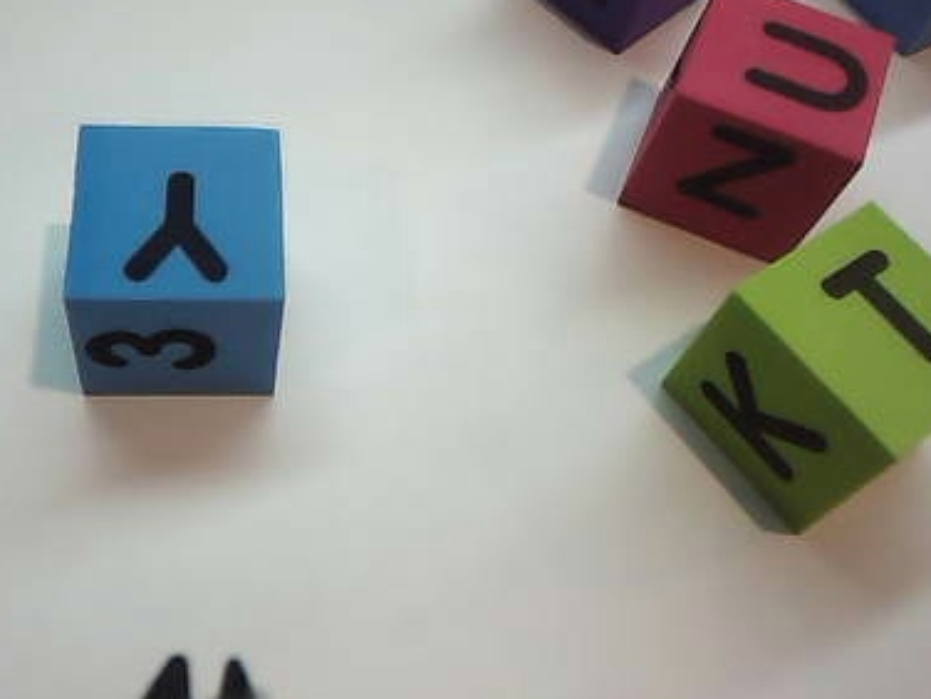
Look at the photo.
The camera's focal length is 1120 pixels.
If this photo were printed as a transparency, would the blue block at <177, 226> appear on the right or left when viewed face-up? left
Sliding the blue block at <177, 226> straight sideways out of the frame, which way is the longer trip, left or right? right
